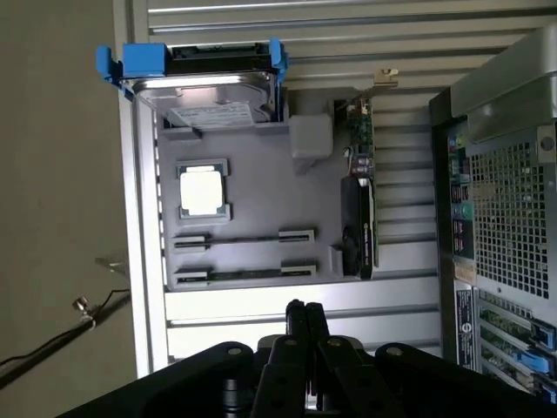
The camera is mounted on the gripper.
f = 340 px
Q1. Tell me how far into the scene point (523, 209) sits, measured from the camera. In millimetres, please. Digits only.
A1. 251

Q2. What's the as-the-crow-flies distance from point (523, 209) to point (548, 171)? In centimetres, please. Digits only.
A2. 3.6

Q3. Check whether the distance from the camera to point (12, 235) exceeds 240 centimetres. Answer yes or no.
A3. No.

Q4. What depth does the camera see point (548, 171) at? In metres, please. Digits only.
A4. 0.226

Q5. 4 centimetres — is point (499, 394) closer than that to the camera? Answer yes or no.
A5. No.

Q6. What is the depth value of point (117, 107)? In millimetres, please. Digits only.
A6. 1228

